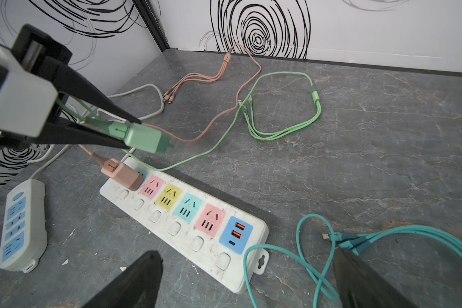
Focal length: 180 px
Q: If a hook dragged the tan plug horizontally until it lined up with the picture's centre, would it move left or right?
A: right
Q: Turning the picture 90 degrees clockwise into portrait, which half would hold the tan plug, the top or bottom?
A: top
